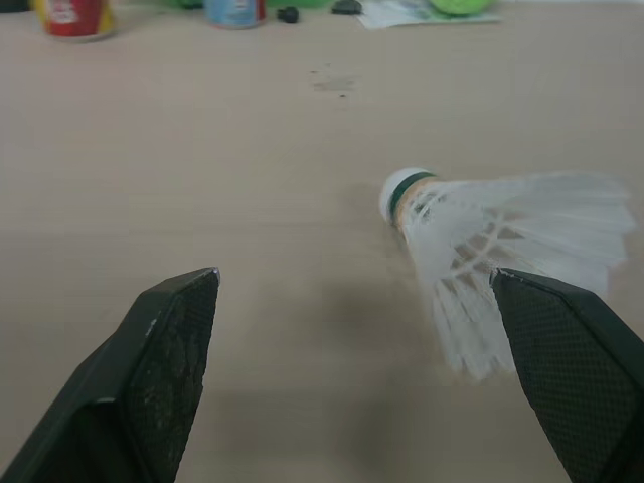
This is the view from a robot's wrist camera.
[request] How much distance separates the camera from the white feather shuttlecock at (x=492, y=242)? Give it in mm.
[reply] 139 millimetres
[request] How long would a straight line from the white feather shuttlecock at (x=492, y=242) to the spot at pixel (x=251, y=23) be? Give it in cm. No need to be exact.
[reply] 35 centimetres
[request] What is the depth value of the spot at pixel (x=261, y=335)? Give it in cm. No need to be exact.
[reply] 12 centimetres
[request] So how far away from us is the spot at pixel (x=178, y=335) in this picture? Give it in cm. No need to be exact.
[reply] 7 centimetres
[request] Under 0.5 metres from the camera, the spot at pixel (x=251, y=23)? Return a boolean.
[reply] true
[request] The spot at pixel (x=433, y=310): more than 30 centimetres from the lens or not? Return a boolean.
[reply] false
